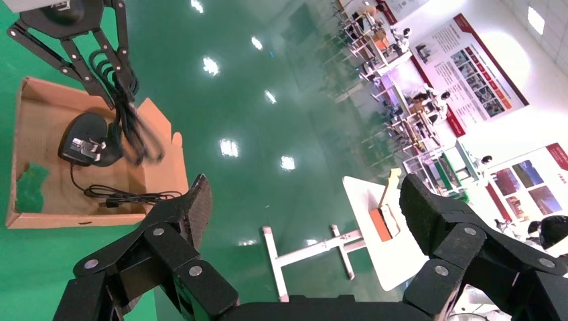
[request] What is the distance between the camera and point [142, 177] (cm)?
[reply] 57.5 centimetres.
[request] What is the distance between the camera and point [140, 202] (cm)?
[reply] 54.7 centimetres.
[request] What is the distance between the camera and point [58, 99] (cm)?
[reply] 52.0 centimetres.
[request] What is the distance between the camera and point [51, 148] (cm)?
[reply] 49.7 centimetres.
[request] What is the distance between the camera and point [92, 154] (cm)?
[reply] 51.4 centimetres.
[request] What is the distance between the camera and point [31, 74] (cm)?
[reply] 52.5 centimetres.
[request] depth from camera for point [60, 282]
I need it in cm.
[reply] 43.8 centimetres.
